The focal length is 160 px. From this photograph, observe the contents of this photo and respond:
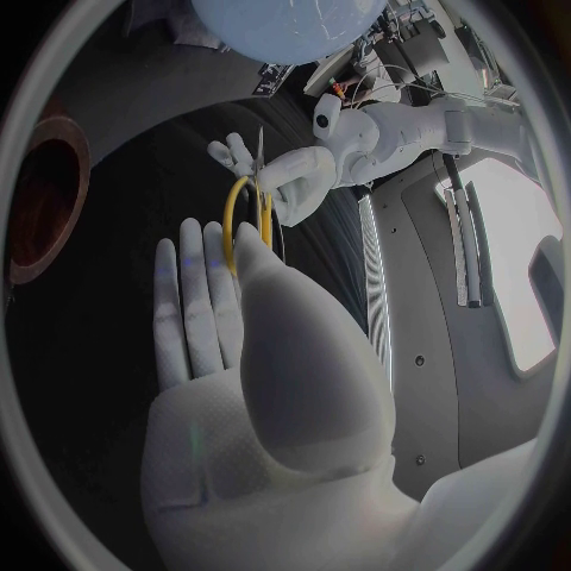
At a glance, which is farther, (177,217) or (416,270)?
(416,270)

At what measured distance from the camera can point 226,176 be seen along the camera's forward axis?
2.200 feet

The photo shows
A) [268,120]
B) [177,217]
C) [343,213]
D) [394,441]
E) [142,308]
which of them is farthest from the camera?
[343,213]

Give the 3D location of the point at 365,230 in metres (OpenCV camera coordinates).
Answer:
(1.316, -0.683, 2.227)

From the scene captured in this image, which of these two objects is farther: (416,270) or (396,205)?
(396,205)

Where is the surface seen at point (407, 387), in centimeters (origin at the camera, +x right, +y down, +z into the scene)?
(103.8, 67.3, 96.8)

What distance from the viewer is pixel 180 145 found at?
514 millimetres

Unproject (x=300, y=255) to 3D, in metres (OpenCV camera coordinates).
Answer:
(0.116, -0.144, 0.950)

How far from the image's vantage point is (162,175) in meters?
0.446

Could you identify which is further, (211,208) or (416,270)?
(416,270)

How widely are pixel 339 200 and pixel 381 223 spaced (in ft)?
2.837

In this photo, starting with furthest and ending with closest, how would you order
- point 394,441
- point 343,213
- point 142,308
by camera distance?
1. point 343,213
2. point 394,441
3. point 142,308

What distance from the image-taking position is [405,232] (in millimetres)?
1637

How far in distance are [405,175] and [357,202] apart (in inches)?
38.38

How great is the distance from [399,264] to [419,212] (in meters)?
0.686

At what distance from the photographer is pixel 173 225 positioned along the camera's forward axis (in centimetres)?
45.7

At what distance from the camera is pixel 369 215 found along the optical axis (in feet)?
7.681

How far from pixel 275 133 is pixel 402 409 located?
6.913ft

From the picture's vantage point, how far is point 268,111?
1.172m

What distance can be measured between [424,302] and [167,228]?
187.7 cm

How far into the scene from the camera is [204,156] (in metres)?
0.598

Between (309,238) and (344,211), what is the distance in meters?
1.070

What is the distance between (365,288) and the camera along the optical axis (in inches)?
68.46
